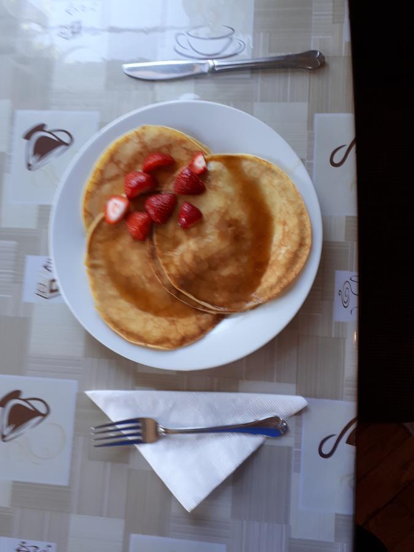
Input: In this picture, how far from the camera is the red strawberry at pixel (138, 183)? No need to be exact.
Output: 0.62 m
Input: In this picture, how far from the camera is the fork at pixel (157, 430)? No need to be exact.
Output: 0.62 m
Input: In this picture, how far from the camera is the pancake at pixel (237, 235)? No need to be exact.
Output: 0.64 m
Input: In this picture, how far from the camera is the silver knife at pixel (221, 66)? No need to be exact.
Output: 0.65 m
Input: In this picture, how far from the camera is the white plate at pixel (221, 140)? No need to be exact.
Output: 0.64 m
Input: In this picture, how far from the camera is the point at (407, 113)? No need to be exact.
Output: 0.73 m
